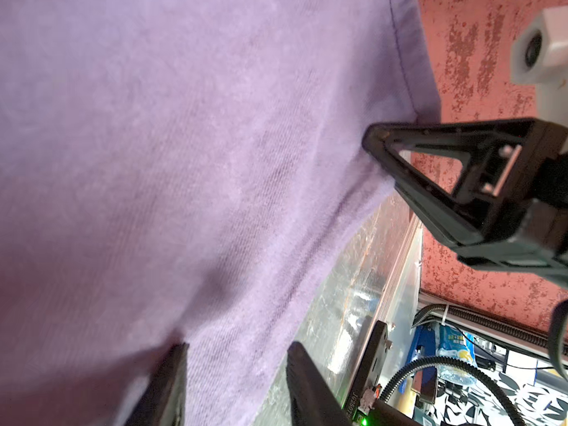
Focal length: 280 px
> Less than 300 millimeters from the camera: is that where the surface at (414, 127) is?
yes
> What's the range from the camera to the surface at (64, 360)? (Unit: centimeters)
about 5.8 centimeters
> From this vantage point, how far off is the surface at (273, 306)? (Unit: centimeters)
about 13.4 centimeters
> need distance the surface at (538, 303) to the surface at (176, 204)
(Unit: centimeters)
about 65.3 centimeters
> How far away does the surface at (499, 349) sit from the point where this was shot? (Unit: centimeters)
about 61.5 centimeters
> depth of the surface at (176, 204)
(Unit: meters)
about 0.074 meters
